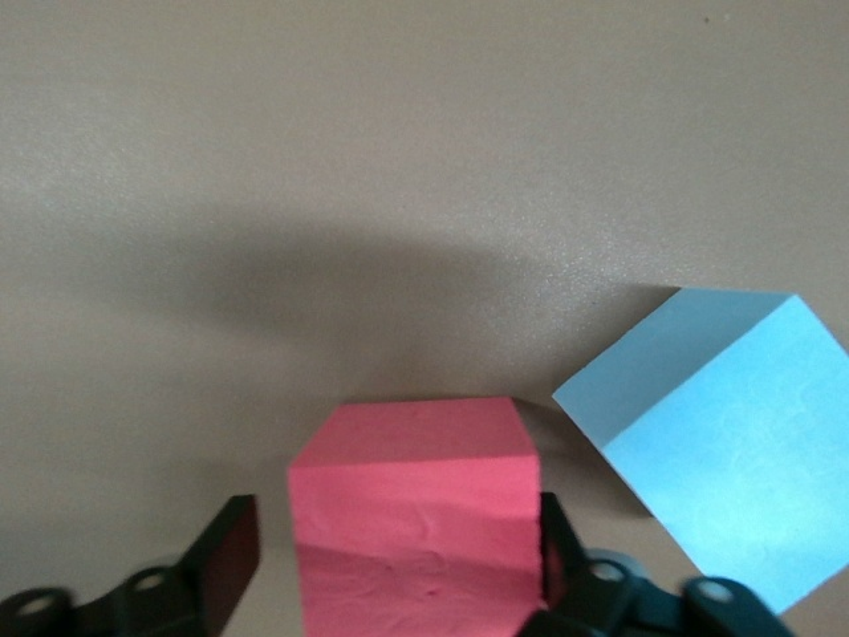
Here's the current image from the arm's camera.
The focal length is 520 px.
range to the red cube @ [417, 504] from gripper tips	1.8 in
